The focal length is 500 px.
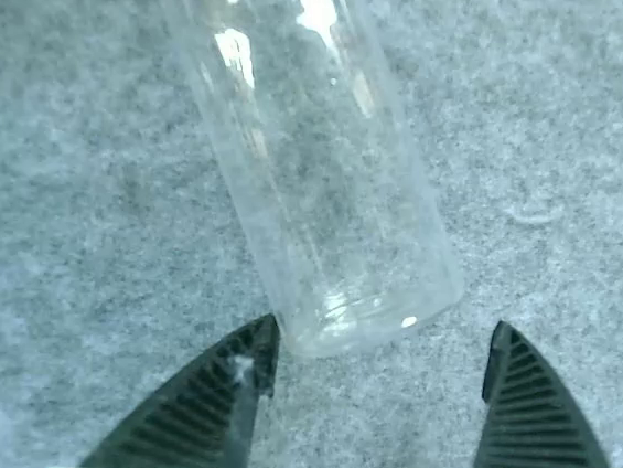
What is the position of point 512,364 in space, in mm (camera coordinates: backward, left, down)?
(-106, -43, 28)

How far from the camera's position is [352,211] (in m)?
0.132

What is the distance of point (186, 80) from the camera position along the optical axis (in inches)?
4.90

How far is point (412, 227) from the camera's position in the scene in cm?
13.5

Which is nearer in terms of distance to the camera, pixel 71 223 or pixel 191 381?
pixel 191 381

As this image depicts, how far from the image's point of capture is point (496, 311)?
0.460 feet

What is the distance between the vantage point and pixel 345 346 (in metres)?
0.131

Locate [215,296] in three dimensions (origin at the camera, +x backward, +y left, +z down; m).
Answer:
(-0.125, 0.024, 0.016)

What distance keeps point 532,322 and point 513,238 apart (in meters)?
0.025

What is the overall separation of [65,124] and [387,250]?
85 millimetres

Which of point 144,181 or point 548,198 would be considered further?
point 548,198

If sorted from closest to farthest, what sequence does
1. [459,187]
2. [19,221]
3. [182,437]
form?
[182,437]
[19,221]
[459,187]

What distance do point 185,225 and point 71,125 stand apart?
0.114 ft

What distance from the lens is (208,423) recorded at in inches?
3.56

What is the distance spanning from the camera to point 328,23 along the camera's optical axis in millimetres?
132

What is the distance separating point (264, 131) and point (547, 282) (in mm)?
92

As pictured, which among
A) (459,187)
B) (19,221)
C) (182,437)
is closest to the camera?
(182,437)

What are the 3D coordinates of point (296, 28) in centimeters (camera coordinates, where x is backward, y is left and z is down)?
(-13.0, 0.4, -5.3)

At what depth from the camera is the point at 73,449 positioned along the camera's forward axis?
0.117m

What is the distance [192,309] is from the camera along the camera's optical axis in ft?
0.406

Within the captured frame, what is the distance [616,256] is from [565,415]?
0.079 meters

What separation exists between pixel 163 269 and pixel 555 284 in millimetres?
109
